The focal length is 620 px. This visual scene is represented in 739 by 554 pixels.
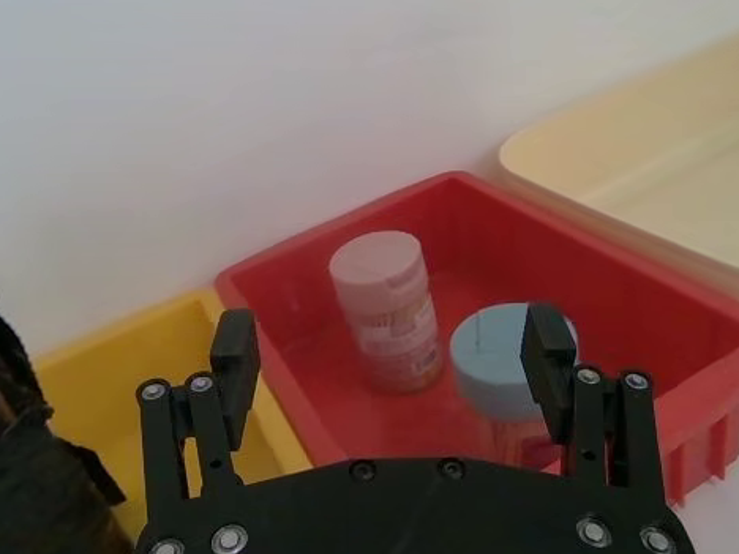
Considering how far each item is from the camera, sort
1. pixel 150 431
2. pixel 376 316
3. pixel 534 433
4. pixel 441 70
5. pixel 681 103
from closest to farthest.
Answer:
pixel 150 431 < pixel 534 433 < pixel 376 316 < pixel 441 70 < pixel 681 103

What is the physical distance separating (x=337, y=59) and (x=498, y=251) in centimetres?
16.2

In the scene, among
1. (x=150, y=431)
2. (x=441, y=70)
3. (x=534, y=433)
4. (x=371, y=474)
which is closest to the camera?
(x=371, y=474)

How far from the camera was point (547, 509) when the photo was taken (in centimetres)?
11.0

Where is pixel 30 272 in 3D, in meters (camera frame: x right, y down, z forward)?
(-0.188, -0.003, 0.345)

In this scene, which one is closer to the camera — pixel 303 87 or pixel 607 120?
pixel 303 87

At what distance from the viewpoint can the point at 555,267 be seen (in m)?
0.359

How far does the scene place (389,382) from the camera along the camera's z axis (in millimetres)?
364

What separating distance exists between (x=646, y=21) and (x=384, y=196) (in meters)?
0.274

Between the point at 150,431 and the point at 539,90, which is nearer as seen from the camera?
the point at 150,431

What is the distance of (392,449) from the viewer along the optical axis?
1.104ft

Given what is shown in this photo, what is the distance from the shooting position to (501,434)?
0.255 meters

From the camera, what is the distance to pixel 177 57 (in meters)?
0.350

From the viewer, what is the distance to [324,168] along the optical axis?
0.408 meters

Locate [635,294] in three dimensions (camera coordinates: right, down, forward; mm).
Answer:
(132, 9, 308)

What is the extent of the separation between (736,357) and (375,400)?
0.630 feet

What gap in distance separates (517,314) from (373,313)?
0.091 meters

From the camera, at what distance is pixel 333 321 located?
0.428 m

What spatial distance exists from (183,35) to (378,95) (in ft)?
0.422

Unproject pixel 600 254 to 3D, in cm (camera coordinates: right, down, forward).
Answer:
(12.0, -1.2, 32.2)

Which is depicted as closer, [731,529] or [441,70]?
[731,529]

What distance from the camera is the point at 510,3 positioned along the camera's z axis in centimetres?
44.0

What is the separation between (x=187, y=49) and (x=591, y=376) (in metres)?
0.298
